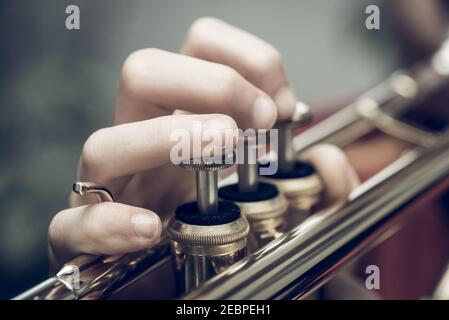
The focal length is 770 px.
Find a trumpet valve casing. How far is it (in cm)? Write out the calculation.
Pixel: (206, 242)
Endpoints: (177, 290), (237, 206)
Size in pixels = √((237 − 177)² + (290 − 206)²) = 103 px
Actual size ≈ 2.8 cm
Depth = focal length × actual size ÷ size in pixels = 770 × 2.8 ÷ 103 = 20.9 cm
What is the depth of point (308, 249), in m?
0.214
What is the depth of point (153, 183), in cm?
25.7
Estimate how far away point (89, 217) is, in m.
0.218
